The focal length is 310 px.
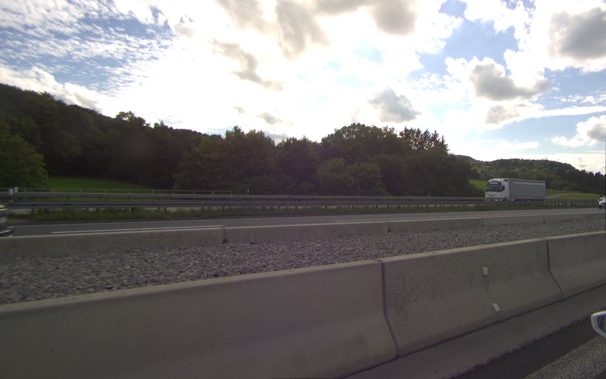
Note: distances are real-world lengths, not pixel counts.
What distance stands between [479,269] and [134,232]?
4499 millimetres

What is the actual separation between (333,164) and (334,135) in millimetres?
24533

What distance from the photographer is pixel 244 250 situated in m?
4.28

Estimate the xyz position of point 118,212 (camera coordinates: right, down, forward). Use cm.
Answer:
(-371, 39, 616)

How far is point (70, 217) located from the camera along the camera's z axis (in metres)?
5.62

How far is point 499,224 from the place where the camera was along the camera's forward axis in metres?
8.41

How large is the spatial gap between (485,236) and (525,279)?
1736mm

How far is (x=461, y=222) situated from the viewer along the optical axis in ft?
26.0

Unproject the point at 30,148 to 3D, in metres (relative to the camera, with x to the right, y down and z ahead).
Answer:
(-27.99, -4.26, 31.61)

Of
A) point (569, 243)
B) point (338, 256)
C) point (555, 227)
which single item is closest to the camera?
point (338, 256)

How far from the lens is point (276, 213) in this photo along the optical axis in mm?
20728

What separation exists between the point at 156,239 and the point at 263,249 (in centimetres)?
149

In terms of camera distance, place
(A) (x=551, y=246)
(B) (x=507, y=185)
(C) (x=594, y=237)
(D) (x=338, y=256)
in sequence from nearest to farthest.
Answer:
(D) (x=338, y=256), (A) (x=551, y=246), (C) (x=594, y=237), (B) (x=507, y=185)

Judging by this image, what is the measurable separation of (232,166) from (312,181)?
11281 millimetres

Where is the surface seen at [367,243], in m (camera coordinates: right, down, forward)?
(1.00, 0.81, 5.03)

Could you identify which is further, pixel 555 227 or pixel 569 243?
pixel 555 227

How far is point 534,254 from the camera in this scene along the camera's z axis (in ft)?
15.3

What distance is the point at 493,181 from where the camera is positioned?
165 feet

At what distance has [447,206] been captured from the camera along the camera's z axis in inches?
1222

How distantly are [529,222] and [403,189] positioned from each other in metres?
55.6

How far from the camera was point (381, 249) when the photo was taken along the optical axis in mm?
4602

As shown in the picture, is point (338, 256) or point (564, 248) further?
point (564, 248)

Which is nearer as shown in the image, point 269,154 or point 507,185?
point 269,154
